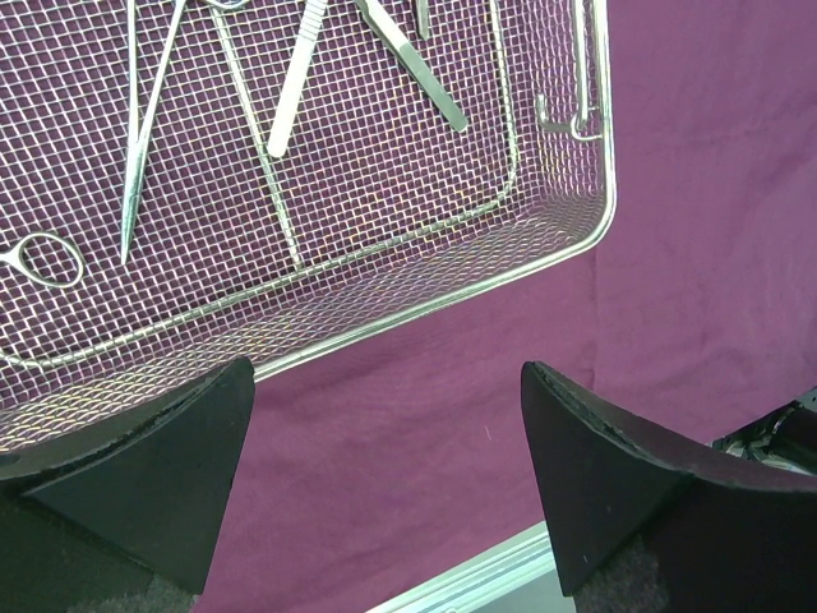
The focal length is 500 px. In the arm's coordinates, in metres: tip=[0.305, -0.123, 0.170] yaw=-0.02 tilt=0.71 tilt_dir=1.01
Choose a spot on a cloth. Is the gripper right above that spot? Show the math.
Cloth: at (384, 469)
Spot straight below the gripper: (291, 271)
Offset right in the picture ≈ 0.058 m
Offset up in the picture ≈ -0.147 m
Picture right, in the arm's axes = (cos(yaw), sin(yaw)) = (cos(-0.02), sin(-0.02)) = (1.000, -0.020)
Picture up, in the arm's axes = (-sin(yaw), cos(yaw)) = (0.020, 1.000)
Move = offset right × picture right + offset up × picture up = 0.058 × (1.000, -0.020) + (-0.147) × (0.020, 1.000) = (0.055, -0.148) m
New position = tip + move = (0.305, -0.123) + (0.055, -0.148) = (0.360, -0.271) m
Distance to move = √(0.055² + (-0.148)²) = 0.158 m
Lined up (within 0.02 m)? 0.158 ≥ 0.02, so no
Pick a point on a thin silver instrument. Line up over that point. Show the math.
Thin silver instrument: at (23, 271)
Spot straight below the gripper: (291, 271)
Offset right in the picture ≈ -0.123 m
Offset up in the picture ≈ 0.012 m
Picture right, in the arm's axes = (cos(yaw), sin(yaw)) = (cos(-0.02), sin(-0.02)) = (1.000, -0.020)
Picture up, in the arm's axes = (-sin(yaw), cos(yaw)) = (0.020, 1.000)
Move = offset right × picture right + offset up × picture up = -0.123 × (1.000, -0.020) + 0.012 × (0.020, 1.000) = (-0.123, 0.014) m
New position = tip + move = (0.305, -0.123) + (-0.123, 0.014) = (0.182, -0.109) m
Distance to move = √((-0.123)² + 0.014²) = 0.124 m
Lined up already (within 0.02 m)? 0.124 ≥ 0.02, so no
